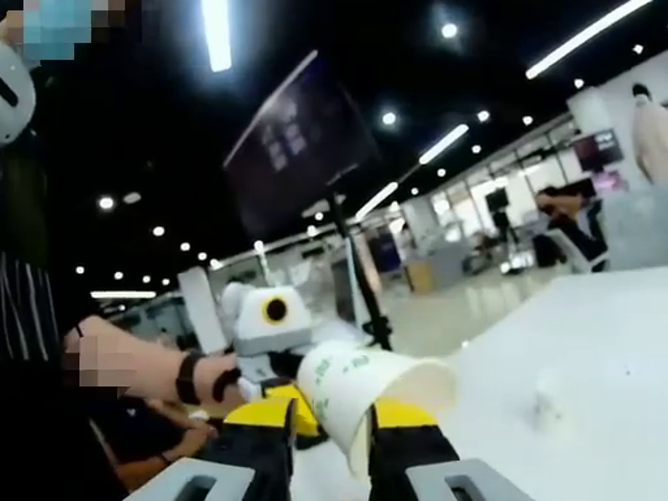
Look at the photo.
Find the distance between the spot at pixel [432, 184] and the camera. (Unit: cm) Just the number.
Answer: 589.7
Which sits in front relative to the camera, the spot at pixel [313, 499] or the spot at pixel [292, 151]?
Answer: spot at pixel [313, 499]
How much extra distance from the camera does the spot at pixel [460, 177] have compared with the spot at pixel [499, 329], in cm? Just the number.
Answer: 501.8
